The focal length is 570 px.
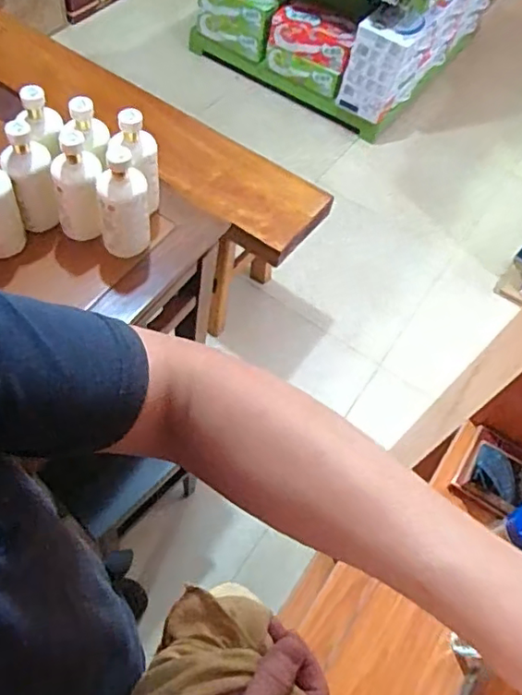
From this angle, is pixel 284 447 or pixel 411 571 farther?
pixel 284 447

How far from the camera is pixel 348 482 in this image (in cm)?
29.5

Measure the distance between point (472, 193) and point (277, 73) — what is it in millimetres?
1005

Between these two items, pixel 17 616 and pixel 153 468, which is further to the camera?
pixel 153 468

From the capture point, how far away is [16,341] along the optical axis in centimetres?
26.5

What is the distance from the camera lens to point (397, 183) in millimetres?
2508

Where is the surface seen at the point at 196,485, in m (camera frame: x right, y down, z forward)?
(-0.187, 0.388, 1.610)

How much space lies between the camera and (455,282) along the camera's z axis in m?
2.135

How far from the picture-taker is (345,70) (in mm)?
2352

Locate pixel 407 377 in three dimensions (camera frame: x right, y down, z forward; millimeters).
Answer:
(457, 95, 1871)

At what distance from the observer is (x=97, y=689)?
387 mm

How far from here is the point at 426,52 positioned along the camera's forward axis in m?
2.427

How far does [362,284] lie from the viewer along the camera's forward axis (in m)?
2.097

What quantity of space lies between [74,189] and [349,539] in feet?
2.556

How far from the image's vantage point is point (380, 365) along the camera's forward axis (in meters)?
1.901

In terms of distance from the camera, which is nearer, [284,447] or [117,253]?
[284,447]

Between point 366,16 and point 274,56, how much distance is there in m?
0.470

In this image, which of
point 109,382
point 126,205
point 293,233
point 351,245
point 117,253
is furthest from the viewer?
point 351,245

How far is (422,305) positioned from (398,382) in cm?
34.1

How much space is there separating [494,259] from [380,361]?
72.4 centimetres

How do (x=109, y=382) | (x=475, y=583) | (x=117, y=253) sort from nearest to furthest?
(x=475, y=583) → (x=109, y=382) → (x=117, y=253)

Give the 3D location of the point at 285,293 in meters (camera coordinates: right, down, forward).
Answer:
(0.080, -0.187, 1.990)

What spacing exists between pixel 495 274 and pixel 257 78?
1382 mm
